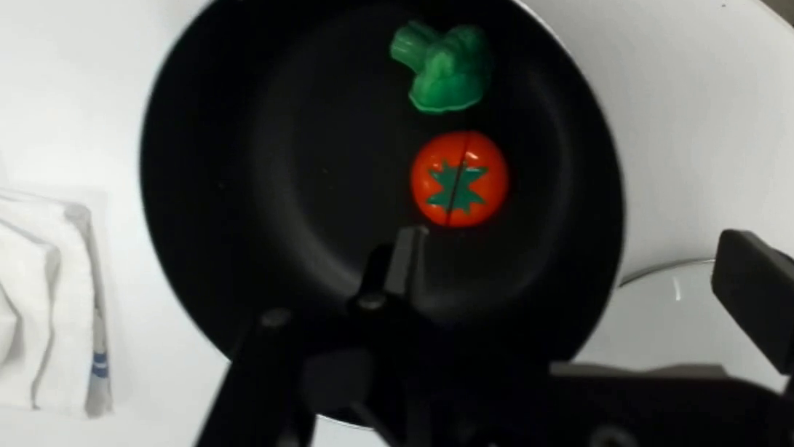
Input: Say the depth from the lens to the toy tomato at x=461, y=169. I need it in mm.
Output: 304 mm
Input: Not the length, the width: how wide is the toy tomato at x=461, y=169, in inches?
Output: 2.2 in
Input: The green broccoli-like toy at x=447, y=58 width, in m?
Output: 0.048 m
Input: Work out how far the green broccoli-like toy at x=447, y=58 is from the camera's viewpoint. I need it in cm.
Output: 28.7 cm
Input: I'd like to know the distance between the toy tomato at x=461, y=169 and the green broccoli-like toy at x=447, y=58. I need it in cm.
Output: 6.2 cm
